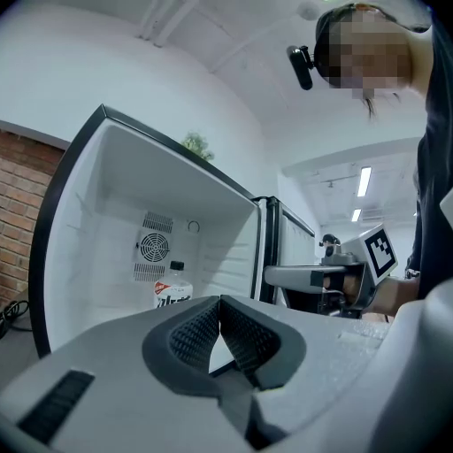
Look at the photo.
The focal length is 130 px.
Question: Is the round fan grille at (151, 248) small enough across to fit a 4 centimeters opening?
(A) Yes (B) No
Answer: (B)

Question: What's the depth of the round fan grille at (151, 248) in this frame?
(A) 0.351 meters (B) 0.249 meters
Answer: (A)

